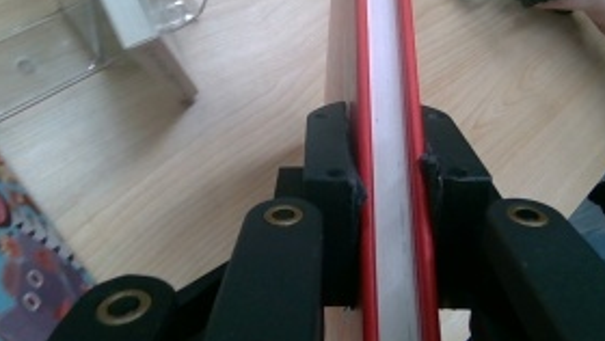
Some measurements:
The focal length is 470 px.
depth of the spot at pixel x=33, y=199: 30 cm
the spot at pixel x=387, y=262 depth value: 8 cm
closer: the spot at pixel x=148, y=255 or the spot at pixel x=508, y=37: The spot at pixel x=148, y=255
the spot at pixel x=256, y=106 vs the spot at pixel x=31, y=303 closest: The spot at pixel x=31, y=303
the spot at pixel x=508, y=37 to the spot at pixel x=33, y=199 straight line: 43 cm
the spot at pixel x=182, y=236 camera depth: 32 cm
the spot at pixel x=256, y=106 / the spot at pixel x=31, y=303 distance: 19 cm
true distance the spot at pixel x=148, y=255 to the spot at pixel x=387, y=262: 26 cm
